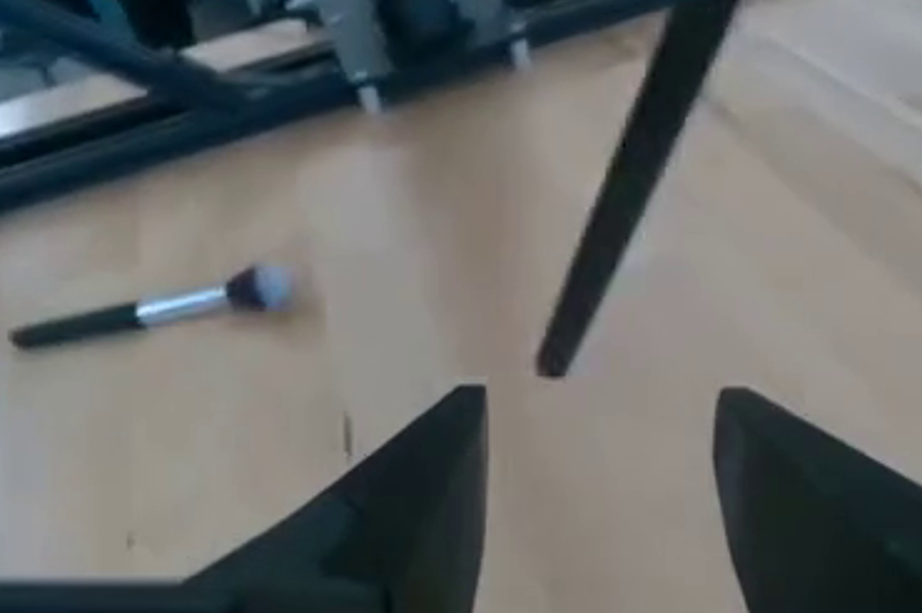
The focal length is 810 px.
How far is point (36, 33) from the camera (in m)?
0.46
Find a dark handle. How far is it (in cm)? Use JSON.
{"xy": [113, 320], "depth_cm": 40.3}
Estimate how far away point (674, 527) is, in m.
0.28
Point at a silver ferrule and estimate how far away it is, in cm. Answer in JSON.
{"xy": [190, 305], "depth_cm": 40.7}
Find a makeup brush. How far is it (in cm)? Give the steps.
Pixel: (257, 292)
Edges: (31, 324), (290, 284)
Span in pixels = √((290 - 31)² + (324 - 284)²) = 262 px
Actual span ≈ 13.5 cm
Depth = focal length · actual span / span in pixels = 810 · 13.5 / 262 = 41.7 cm
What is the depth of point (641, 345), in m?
0.35
